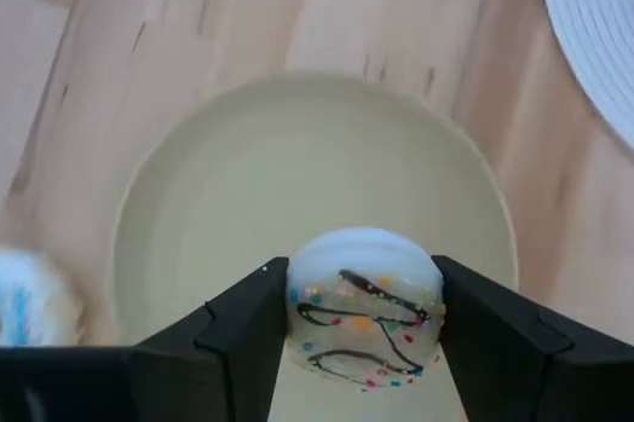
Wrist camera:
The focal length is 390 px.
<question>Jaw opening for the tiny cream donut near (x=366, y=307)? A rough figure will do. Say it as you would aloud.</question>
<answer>Four centimetres</answer>
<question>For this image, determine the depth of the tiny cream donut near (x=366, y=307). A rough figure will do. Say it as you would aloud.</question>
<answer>Nine centimetres</answer>
